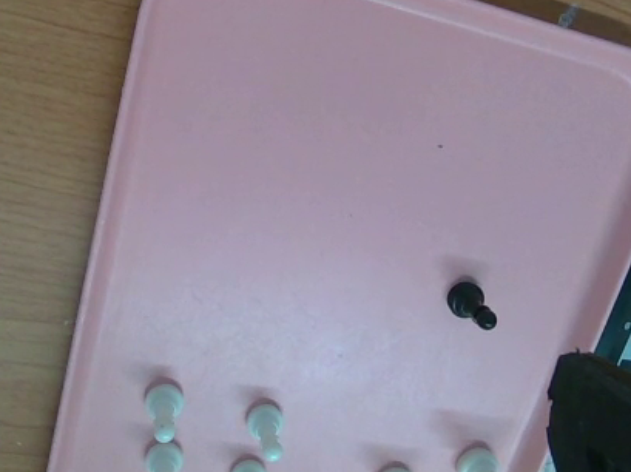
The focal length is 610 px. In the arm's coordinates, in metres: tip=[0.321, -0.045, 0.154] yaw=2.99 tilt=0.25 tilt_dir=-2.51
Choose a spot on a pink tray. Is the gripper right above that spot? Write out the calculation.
Pink tray: pixel (350, 139)
Spot straight below the gripper: (205, 173)
Offset right in the image ≈ 0.057 m
Offset up in the image ≈ 0.012 m
Image right, in the arm's axes = (cos(yaw), sin(yaw)) = (cos(2.99), sin(2.99)) = (-0.989, 0.151)
Image up, in the arm's axes = (-sin(yaw), cos(yaw)) = (-0.151, -0.989)
Move = offset right * image right + offset up * image up = 0.057 * (-0.989, 0.151) + 0.012 * (-0.151, -0.989) = (-0.058, -0.003) m
Target = tip + move = (0.321, -0.045) + (-0.058, -0.003) = (0.263, -0.048) m
Length of the move = sqrt((-0.058)^2 + (-0.003)^2) = 0.058 m
Lined up (within 0.02 m)? 0.058 >= 0.02, so no
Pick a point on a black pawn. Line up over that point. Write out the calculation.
Black pawn: pixel (466, 298)
Spot straight below the gripper: (205, 173)
Offset right in the image ≈ 0.108 m
Offset up in the image ≈ -0.058 m
Image right, in the arm's axes = (cos(yaw), sin(yaw)) = (cos(2.99), sin(2.99)) = (-0.989, 0.151)
Image up, in the arm's axes = (-sin(yaw), cos(yaw)) = (-0.151, -0.989)
Move = offset right * image right + offset up * image up = 0.108 * (-0.989, 0.151) + (-0.058) * (-0.151, -0.989) = (-0.098, 0.074) m
Target = tip + move = (0.321, -0.045) + (-0.098, 0.074) = (0.223, 0.029) m
Length of the move = sqrt((-0.098)^2 + 0.074^2) = 0.123 m
Lined up before the move (within 0.02 m)? 0.123 >= 0.02, so no
